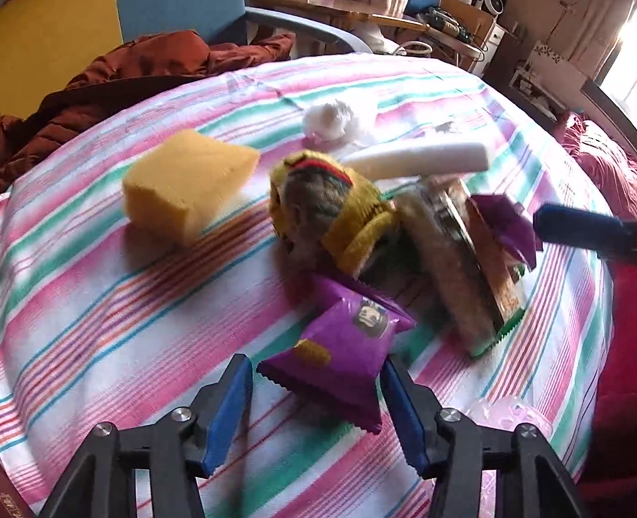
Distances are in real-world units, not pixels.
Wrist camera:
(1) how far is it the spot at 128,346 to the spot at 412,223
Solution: 16 centimeters
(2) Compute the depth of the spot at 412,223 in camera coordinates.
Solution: 14 centimeters
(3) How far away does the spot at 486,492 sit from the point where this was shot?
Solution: 9 centimeters
